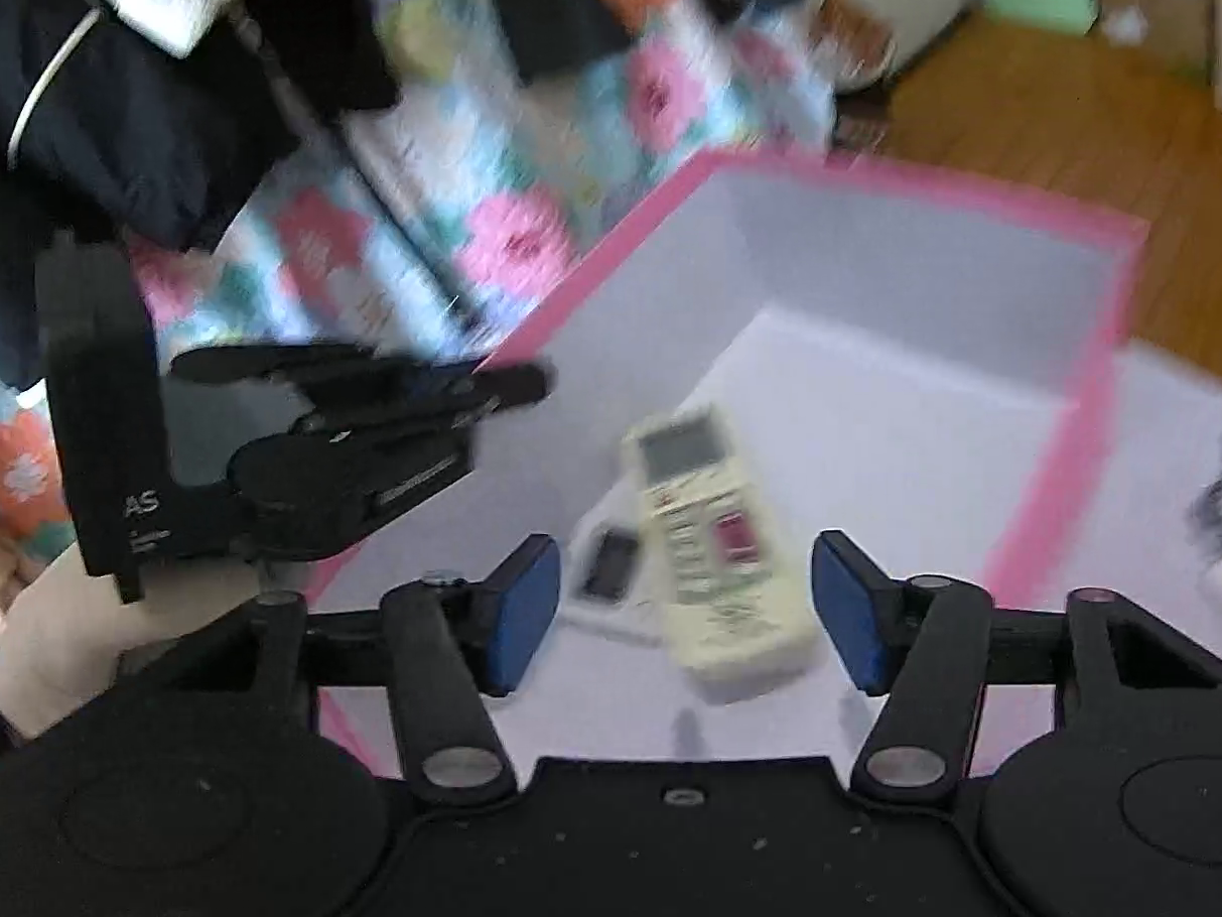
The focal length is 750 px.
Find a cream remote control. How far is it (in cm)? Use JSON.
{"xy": [734, 604], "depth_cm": 25.5}
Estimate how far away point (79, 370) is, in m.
0.142
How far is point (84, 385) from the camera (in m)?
0.144
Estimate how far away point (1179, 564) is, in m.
0.243
